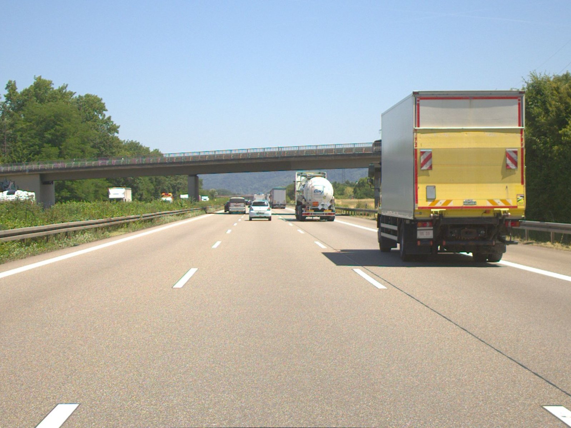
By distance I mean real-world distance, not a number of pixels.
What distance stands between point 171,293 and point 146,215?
149ft

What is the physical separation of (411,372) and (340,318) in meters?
4.79

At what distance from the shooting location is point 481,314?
16.2 meters

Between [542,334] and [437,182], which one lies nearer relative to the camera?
[542,334]

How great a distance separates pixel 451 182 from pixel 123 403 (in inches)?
719

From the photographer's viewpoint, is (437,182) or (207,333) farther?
(437,182)

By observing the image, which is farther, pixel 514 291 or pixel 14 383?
pixel 514 291

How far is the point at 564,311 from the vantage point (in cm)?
1669

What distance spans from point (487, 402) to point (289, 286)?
11.8m

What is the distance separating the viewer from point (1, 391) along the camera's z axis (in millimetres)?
9554

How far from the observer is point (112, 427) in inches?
320

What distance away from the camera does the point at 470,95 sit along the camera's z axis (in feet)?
87.3

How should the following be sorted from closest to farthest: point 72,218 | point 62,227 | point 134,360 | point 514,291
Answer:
point 134,360, point 514,291, point 62,227, point 72,218

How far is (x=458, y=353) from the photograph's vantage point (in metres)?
12.1

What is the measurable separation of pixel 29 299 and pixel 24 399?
30.1 feet

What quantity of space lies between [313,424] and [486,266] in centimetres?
1979

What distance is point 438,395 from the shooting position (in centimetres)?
956

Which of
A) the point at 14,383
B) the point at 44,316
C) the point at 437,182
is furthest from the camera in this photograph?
the point at 437,182

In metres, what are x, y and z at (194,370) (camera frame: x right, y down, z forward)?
(-0.81, 1.38, 10.87)

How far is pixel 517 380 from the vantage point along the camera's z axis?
1032cm

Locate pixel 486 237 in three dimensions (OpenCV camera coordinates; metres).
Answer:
(4.39, 0.50, 26.69)

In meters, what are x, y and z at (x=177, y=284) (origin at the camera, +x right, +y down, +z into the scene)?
(-1.91, 1.24, 21.54)

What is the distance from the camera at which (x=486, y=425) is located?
8.25 m
